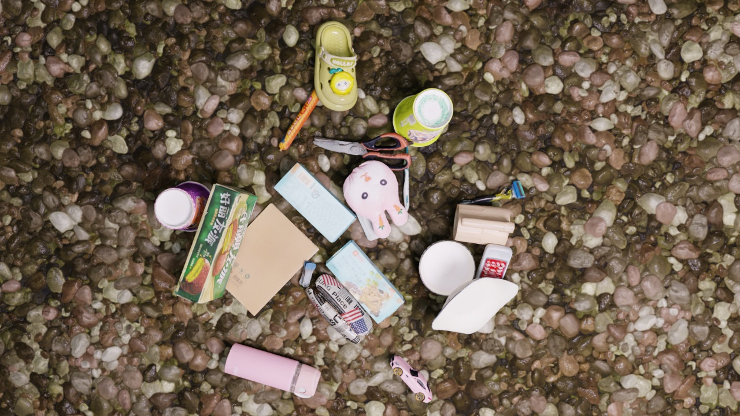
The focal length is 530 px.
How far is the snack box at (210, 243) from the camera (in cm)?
110.1
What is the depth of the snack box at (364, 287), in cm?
113.4
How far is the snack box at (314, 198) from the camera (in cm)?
113.0
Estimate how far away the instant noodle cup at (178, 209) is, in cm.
111.5
